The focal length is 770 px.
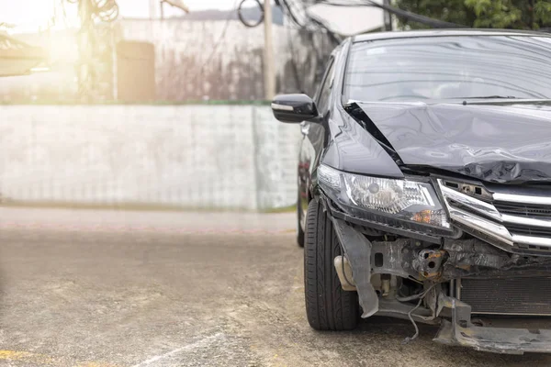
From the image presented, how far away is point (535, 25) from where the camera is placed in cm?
1047

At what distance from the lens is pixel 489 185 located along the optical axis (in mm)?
3176

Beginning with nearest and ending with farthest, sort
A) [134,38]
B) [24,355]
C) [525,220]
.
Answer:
[525,220] < [24,355] < [134,38]

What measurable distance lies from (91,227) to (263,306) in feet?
13.1

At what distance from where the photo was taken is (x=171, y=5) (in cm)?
1988

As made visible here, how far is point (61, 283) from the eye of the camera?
17.5 ft

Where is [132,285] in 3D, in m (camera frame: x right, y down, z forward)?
(-0.97, 0.70, 5.27)

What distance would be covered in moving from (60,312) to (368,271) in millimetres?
2056

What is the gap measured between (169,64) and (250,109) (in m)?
11.2

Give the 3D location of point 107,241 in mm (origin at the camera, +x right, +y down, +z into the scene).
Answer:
(-1569, 546, 7234)

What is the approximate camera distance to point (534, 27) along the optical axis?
10430 mm

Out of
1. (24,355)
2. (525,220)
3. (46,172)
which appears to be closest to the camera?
(525,220)

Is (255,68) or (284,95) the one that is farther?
(255,68)

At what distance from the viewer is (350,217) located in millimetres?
3307

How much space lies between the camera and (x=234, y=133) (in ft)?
31.6

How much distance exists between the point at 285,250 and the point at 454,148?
3.49 meters

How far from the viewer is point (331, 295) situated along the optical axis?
3770 mm

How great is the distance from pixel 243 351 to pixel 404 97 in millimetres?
1699

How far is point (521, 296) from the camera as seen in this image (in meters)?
3.34

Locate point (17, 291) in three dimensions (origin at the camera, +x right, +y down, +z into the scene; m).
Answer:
(-1.68, 0.70, 5.03)

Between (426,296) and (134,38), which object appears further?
(134,38)

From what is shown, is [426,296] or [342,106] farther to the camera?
[342,106]

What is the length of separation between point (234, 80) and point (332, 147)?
17015mm
